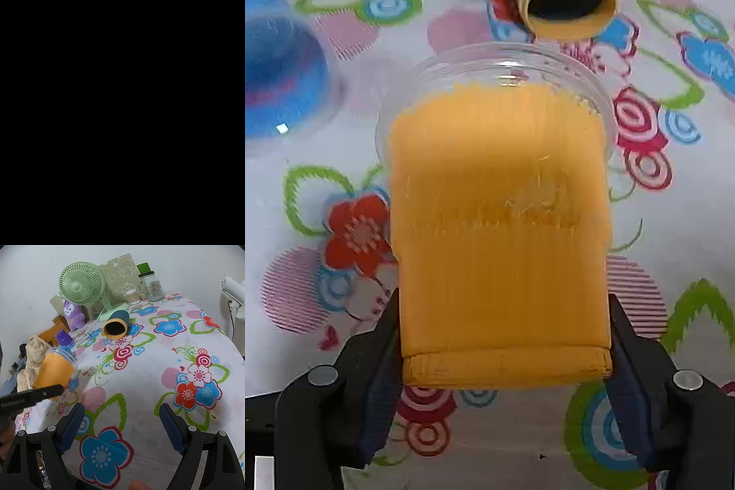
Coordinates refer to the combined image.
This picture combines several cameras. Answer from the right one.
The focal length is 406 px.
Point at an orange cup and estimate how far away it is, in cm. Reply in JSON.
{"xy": [504, 234], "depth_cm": 8.4}
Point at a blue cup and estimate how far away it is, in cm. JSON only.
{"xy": [259, 77], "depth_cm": 20.0}
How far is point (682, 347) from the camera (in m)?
0.165
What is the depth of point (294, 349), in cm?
14.1
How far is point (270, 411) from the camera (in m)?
0.067
